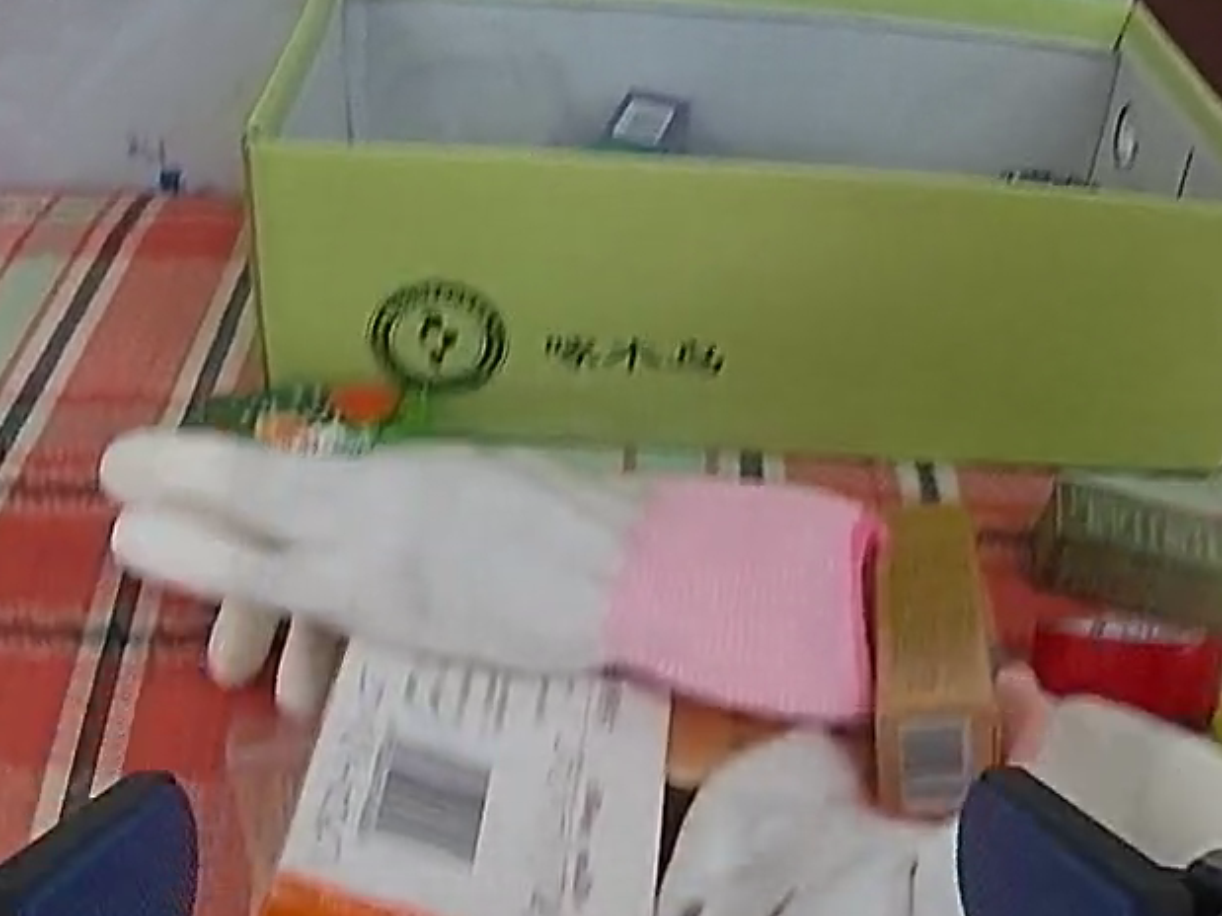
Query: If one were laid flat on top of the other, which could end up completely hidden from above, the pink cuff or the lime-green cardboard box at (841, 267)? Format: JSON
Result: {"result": "the pink cuff"}
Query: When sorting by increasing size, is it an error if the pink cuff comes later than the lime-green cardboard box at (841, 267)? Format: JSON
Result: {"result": "yes"}
